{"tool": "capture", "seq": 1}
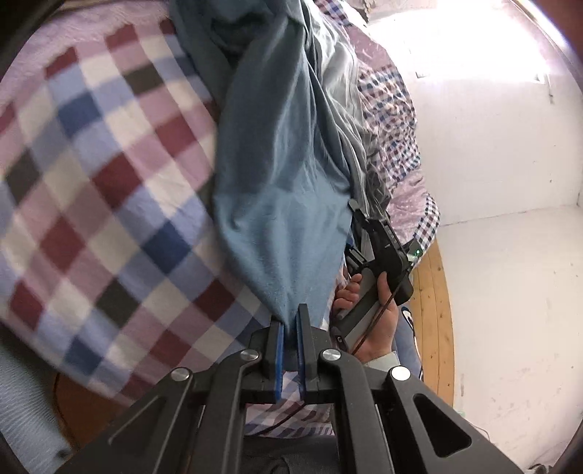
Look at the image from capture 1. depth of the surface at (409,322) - 93 centimeters.
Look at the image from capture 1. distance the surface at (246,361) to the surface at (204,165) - 12 centimeters.
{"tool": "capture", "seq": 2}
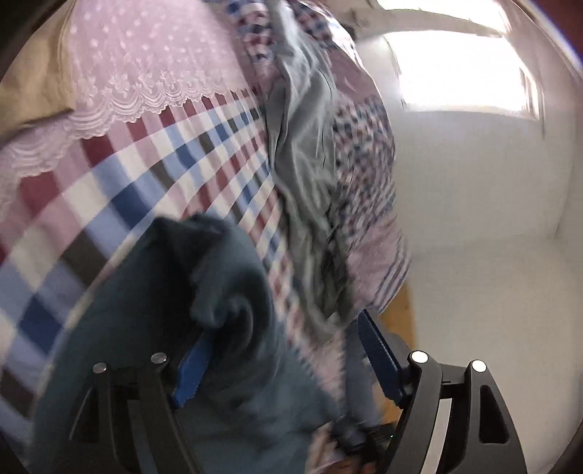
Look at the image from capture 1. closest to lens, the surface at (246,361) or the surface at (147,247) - The surface at (246,361).
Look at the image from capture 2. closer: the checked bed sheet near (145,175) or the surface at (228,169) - The checked bed sheet near (145,175).
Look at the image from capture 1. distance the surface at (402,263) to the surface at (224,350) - 26 centimeters.
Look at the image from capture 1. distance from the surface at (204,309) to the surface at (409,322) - 106 centimeters.
